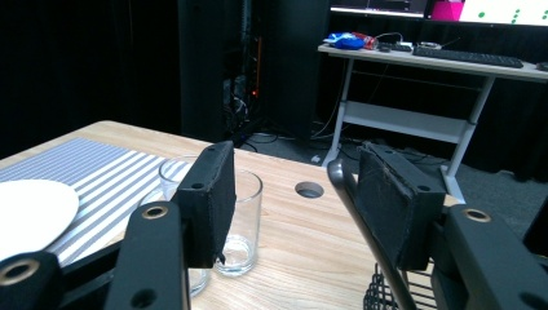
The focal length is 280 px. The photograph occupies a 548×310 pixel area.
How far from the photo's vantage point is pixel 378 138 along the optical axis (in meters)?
2.116

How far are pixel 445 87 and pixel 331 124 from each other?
741 millimetres

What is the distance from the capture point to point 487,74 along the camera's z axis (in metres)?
1.150

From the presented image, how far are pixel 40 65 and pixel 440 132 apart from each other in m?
2.050

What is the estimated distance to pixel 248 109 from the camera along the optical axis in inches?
80.54

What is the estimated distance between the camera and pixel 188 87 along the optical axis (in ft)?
5.046

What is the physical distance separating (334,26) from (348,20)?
93 mm

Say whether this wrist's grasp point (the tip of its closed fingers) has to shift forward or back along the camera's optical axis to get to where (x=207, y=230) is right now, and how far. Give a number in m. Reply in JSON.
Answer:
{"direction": "back", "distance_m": 0.035}

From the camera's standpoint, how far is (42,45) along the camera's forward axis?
1135 mm

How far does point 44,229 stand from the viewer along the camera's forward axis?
36.1cm

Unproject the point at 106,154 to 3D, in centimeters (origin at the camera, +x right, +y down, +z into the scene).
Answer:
(-33.0, -0.3, 55.4)

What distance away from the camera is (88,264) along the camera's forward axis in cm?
6.4

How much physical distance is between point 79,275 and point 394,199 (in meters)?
0.083

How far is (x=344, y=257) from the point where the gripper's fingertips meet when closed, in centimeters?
28.7

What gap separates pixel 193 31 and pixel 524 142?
2064mm

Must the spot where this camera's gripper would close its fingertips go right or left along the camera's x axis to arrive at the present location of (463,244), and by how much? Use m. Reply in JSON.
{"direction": "right", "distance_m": 0.033}

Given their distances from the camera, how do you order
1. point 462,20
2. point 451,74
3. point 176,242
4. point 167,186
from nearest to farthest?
point 176,242 → point 167,186 → point 462,20 → point 451,74

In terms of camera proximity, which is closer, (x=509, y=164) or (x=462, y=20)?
(x=462, y=20)

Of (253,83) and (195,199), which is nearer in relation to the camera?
(195,199)

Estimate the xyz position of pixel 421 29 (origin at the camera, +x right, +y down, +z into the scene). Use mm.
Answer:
(877, -745, 1633)

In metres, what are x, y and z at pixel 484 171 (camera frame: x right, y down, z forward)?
(1.408, 0.103, 1.851)

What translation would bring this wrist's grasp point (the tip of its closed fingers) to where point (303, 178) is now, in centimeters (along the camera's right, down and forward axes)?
(4.7, 3.4, 40.3)

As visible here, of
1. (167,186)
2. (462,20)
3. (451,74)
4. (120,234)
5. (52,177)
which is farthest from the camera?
(451,74)

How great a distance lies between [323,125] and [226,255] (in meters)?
1.846

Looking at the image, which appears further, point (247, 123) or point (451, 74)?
point (247, 123)

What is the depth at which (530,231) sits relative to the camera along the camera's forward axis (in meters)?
1.077

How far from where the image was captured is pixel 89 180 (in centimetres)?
47.5
